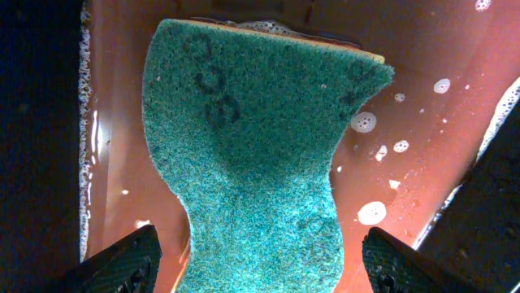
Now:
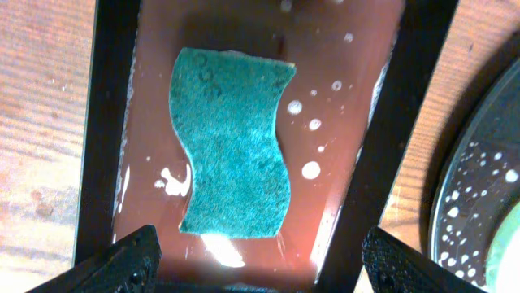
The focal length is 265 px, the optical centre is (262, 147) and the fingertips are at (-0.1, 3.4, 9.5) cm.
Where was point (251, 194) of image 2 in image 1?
[281, 267]
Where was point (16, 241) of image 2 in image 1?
out of view
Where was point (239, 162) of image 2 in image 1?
[265, 227]
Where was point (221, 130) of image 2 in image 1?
[237, 179]
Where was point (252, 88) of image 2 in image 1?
[300, 106]
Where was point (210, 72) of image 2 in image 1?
[219, 73]
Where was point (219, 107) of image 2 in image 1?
[235, 141]
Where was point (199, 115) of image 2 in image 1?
[198, 150]
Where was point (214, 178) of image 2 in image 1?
[223, 246]
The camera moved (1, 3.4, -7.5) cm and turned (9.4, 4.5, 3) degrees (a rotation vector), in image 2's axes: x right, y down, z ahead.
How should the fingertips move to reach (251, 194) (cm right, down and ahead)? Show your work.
Same point in image 1: (281, 267)
Lens distortion: small
Corrected for the turn = (281, 267) rotated by (-9.4, -4.5, -3) degrees = (269, 323)
Parallax in y = 323 - 194 = 129 px
Pixels from centre = 323 - 147 = 176 px
Depth = (focal length · move down - pixels from centre · move ahead) / parallax = (265 · 3.4 - 176 · (-7.5)) / 129 = (901 - (-1320)) / 129 = 2221 / 129 = 17.2 cm
Right of the camera = (x - centre x) · depth / focal length = (251 - 262) · 17.2 / 265 = -0.7 cm
Down from the camera = (y - centre y) · depth / focal length = (194 - 147) · 17.2 / 265 = 3.1 cm
Offset = (right, down, depth) - fingertips = (-0.7, 3.1, 17.2) - (-0.1, 3.4, 9.5) = (-0.6, -0.3, 7.7) cm
Is that point where the fingertips would close? no
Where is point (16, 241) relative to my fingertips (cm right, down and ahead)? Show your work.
Same point in image 1: out of view, so can't triangulate
Depth by eye ≈ 18.5 cm
Right of the camera ≈ -17.4 cm
Down from the camera ≈ 6.6 cm
Offset = (right, down, depth) - fingertips = (-17.4, 6.6, 18.5) - (-0.1, 3.4, 9.5) = (-17.3, 3.2, 9.0) cm
Is that point where the fingertips would close? no
